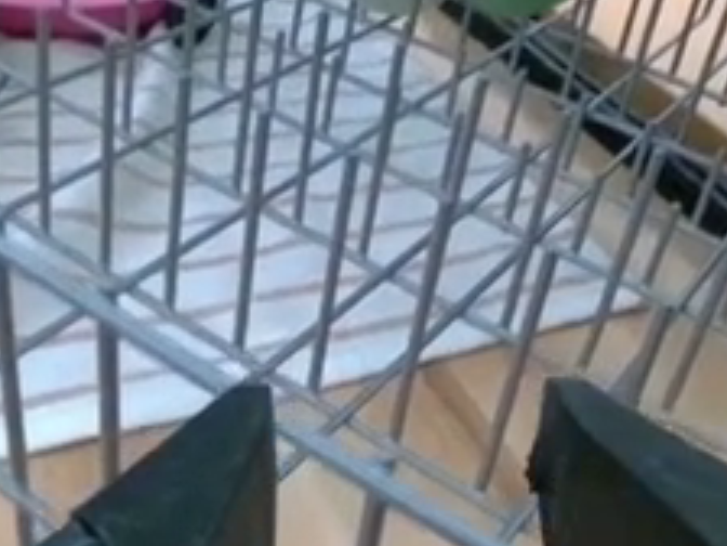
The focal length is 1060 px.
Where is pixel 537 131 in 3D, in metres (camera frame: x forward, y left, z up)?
(0.620, -0.101, 0.083)

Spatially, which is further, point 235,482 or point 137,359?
point 137,359

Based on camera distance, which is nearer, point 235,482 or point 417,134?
point 235,482

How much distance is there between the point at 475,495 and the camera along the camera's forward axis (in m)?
0.384

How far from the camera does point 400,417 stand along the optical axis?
40.7 cm

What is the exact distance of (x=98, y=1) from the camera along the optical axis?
0.620 meters

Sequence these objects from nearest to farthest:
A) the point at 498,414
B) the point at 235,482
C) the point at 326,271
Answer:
the point at 235,482
the point at 498,414
the point at 326,271

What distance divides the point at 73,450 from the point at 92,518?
0.321 meters

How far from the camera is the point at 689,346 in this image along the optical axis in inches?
18.26

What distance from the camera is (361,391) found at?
1.383 feet

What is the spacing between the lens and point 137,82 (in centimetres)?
58.3

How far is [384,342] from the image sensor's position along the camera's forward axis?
446 millimetres

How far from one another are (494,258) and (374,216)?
0.063 meters

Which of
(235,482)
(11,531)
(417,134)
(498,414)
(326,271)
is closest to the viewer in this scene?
(235,482)

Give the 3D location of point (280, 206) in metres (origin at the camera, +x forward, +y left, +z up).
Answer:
(0.516, 0.041, 0.033)

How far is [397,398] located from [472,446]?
0.112 feet

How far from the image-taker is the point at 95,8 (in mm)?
612

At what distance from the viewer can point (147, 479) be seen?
7.7 centimetres

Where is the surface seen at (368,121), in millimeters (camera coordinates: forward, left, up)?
(598, -2, 86)

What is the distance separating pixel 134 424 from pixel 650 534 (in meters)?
0.330

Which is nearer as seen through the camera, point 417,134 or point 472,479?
point 472,479

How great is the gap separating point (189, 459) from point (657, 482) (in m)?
0.036

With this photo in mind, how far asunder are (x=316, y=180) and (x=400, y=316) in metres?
0.110
